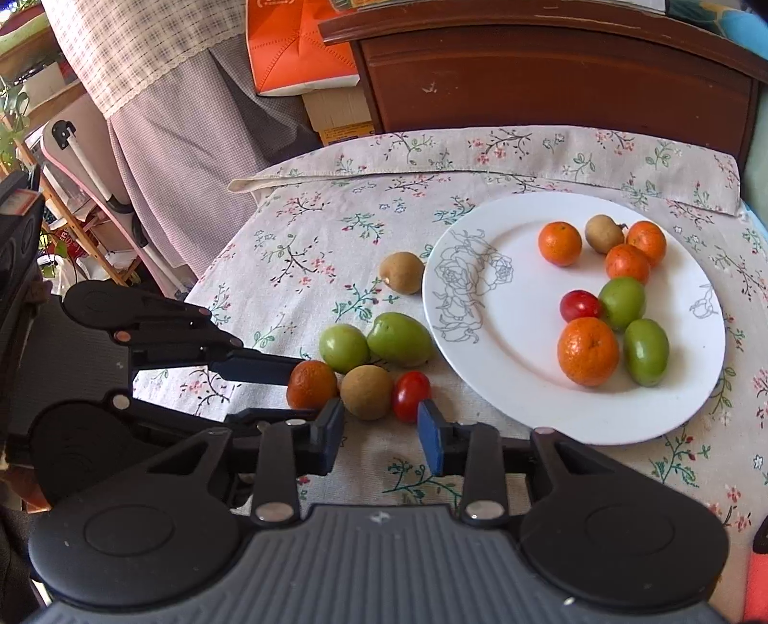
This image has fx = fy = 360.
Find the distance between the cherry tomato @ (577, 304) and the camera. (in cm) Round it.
The cherry tomato @ (577, 304) sits about 17cm away.
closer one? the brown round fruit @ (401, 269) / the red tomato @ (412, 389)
Going with the red tomato.
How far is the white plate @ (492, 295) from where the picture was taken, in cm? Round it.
Close to 21cm.
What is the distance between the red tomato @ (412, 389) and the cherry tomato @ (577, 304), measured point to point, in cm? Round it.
About 10cm apart.
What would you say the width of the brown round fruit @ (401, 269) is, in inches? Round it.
Probably around 1in.
